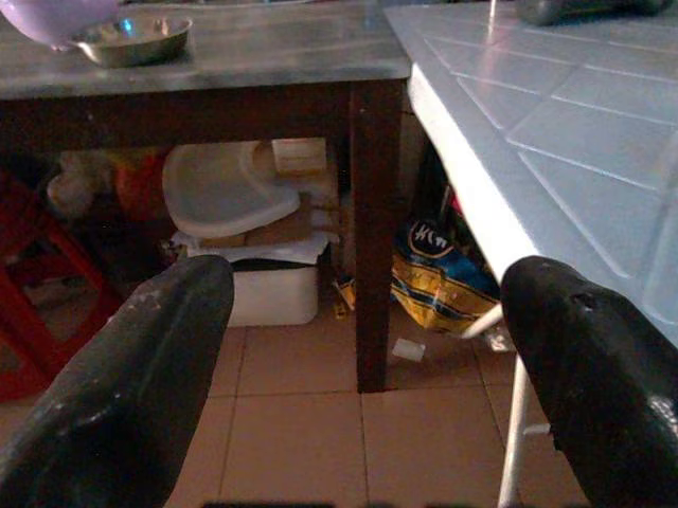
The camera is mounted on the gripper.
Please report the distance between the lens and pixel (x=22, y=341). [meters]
Somewhere near 0.836 meters.
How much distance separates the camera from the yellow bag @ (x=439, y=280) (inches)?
It's roughly 34.7 inches from the lens.
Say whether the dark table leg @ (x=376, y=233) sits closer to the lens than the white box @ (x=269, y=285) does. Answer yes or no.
yes
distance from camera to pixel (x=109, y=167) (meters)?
1.082 meters from the camera.
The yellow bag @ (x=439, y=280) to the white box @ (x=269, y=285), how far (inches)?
It's about 14.5 inches.
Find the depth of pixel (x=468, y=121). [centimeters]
I'd estimate 32.9 centimeters.
